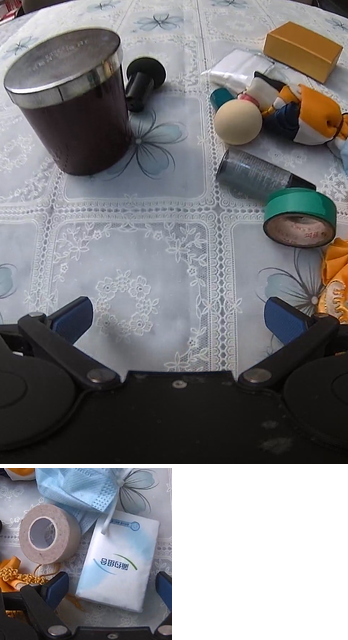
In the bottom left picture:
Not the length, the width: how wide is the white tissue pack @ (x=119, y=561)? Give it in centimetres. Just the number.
5.1
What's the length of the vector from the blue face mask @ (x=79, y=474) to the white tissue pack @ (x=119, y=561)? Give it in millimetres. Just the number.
72
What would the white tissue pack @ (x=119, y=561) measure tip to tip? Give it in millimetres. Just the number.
75
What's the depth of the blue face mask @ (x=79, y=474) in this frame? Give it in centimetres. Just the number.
13.0
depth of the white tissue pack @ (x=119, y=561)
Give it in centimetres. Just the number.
14.2
